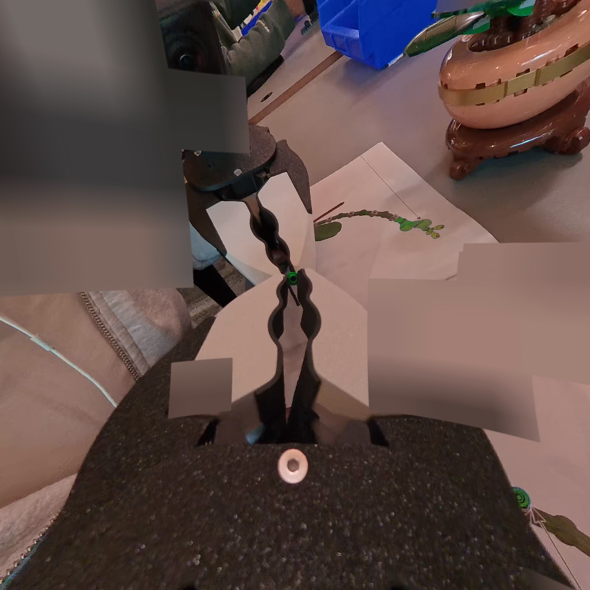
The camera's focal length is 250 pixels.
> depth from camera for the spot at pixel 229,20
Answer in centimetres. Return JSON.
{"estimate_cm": 66.5}
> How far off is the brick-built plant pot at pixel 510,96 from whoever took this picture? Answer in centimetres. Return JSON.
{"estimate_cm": 14.0}
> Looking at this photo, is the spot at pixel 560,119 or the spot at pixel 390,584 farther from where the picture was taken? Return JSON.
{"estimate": "spot at pixel 560,119"}
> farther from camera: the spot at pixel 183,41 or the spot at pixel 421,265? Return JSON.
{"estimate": "spot at pixel 421,265"}
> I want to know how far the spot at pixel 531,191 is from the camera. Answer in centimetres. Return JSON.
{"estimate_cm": 16.2}
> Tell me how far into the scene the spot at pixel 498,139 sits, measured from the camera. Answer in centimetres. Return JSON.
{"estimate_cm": 16.6}
